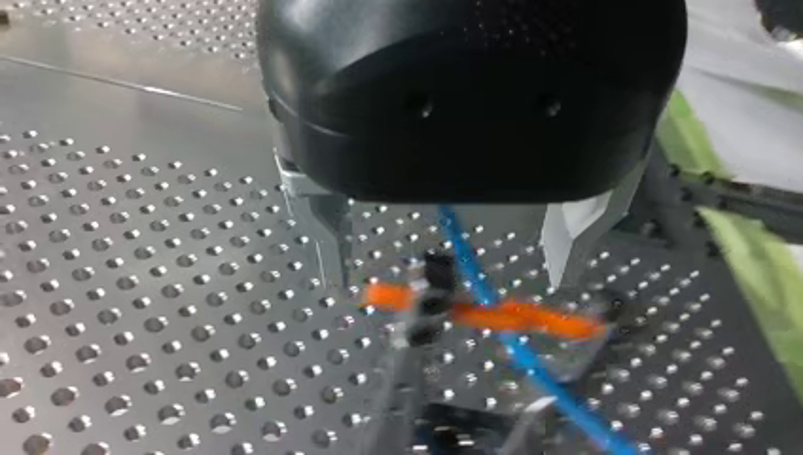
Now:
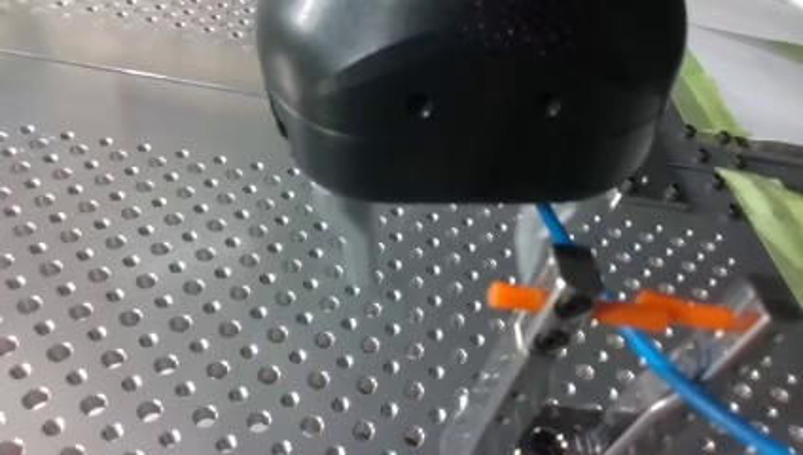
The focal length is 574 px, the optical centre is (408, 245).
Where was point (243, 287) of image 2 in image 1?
[220, 293]
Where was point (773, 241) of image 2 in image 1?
[748, 280]
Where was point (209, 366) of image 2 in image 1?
[179, 367]
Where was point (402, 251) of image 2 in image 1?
[379, 268]
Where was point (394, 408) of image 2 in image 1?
[356, 419]
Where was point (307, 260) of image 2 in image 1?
[285, 272]
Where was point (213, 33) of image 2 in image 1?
[215, 53]
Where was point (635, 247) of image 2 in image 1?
[609, 278]
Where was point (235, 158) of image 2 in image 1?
[227, 171]
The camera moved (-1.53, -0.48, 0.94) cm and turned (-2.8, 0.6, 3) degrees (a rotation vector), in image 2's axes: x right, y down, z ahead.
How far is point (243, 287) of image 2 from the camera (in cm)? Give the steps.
In image 1: (220, 293)
Lens distortion: small
Without the rotation = (220, 293) rotated by (2.8, -0.6, -3) degrees = (216, 275)
Disparity in x = 216 - 243 = -27 px
Pixels from centre = 216 - 408 = -192 px
Depth = (focal length · move right - pixels from centre · move ahead) / disparity = (574 · (-1.53) - (-192) · 0.94) / (-27) = (-878.22 - (-180.48)) / (-27) = -697.74 / (-27) = 25.8 cm
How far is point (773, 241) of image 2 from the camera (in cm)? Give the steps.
In image 1: (748, 280)
Lens distortion: small
Without the rotation = (748, 280) rotated by (2.8, -0.6, -3) degrees = (740, 234)
Disparity in x = 740 - 773 = -33 px
Pixels from centre = 740 - 408 = 332 px
Depth = (focal length · move right - pixels from centre · move ahead) / disparity = (574 · (-1.53) - 332 · 0.94) / (-33) = (-878.22 - 312.08) / (-33) = -1190.3 / (-33) = 36.1 cm
